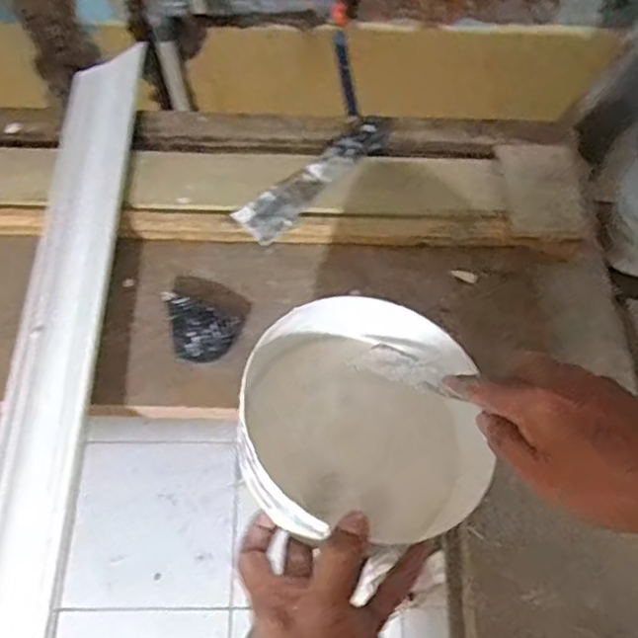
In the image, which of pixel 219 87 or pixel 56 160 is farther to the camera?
pixel 219 87

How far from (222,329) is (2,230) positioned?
0.267 meters

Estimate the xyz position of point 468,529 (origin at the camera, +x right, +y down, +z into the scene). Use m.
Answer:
(0.131, 0.185, 0.578)

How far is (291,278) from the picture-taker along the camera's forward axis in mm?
654

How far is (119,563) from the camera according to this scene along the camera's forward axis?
1.641 m

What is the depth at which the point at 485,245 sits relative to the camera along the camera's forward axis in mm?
672

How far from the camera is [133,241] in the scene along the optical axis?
2.183ft

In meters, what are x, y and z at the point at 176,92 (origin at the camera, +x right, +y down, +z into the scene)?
(-0.257, -0.409, 1.190)

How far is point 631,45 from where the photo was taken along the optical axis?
2.324ft

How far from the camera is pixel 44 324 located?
0.584 metres

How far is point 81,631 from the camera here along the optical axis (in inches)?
60.59

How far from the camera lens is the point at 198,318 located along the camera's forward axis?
608 millimetres

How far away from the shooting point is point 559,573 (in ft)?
1.831

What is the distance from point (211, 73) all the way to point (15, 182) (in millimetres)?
552

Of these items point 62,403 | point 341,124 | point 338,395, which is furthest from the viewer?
point 341,124

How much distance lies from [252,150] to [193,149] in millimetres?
65

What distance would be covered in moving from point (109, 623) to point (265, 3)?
4.510 ft

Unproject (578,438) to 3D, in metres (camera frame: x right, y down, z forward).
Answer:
(0.140, 0.064, 0.356)

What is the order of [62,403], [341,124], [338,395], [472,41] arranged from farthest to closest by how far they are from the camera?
[472,41] > [341,124] > [62,403] > [338,395]

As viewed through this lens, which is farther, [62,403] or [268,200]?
[268,200]

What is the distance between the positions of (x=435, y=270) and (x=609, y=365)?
205mm

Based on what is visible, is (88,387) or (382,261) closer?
(88,387)

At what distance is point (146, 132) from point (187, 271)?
0.580 ft
